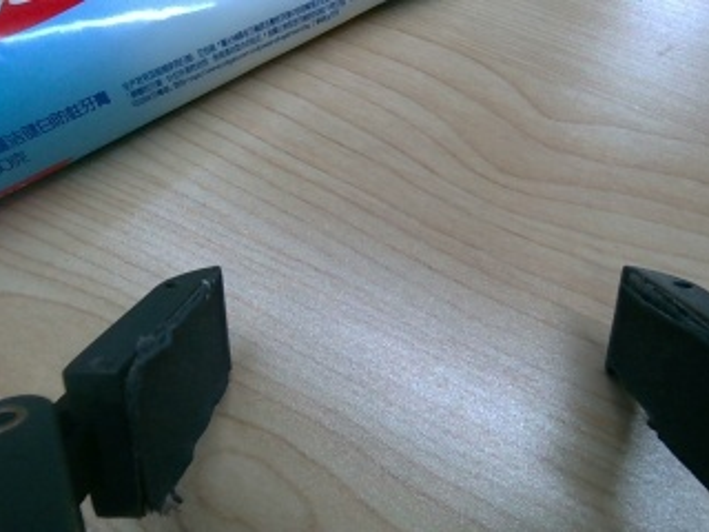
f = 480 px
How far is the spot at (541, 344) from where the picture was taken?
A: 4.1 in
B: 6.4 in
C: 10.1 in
A
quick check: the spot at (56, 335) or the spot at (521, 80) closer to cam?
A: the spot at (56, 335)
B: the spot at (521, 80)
A
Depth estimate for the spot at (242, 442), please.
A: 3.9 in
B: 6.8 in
A
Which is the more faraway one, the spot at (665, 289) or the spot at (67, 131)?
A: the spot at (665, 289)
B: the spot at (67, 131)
B
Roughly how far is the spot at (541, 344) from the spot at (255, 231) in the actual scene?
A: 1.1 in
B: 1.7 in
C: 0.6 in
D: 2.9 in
D
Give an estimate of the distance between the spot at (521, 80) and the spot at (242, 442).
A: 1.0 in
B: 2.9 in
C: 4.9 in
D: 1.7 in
C
